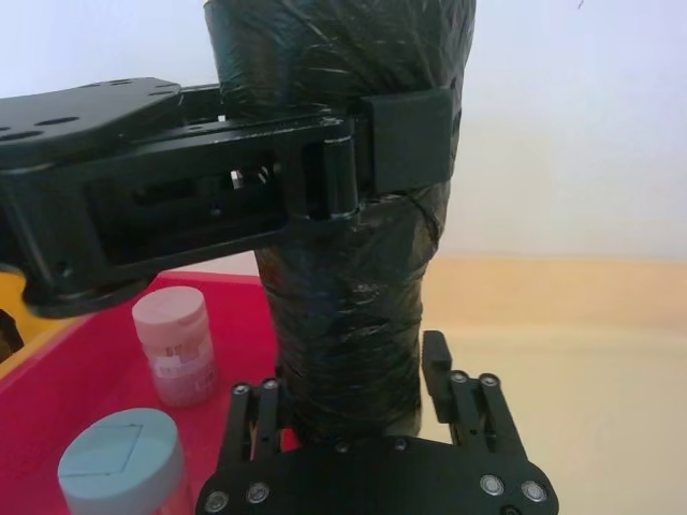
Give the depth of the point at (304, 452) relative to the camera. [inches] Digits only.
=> 3.8
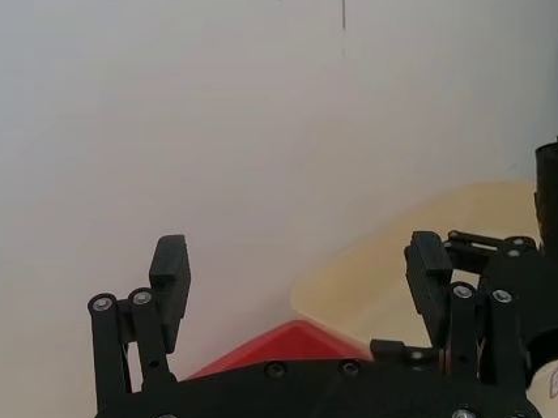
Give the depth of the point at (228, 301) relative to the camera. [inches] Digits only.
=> 18.6
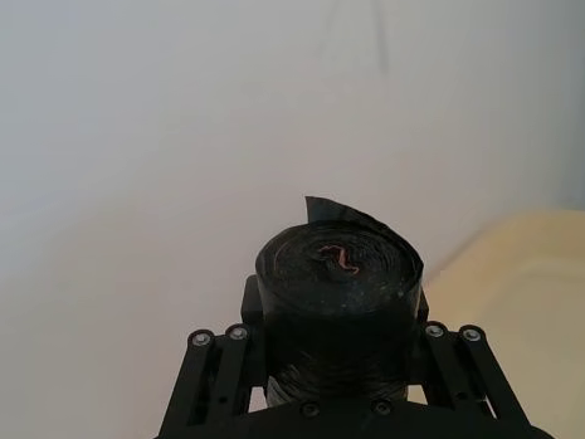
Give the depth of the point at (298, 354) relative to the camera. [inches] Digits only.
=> 5.6
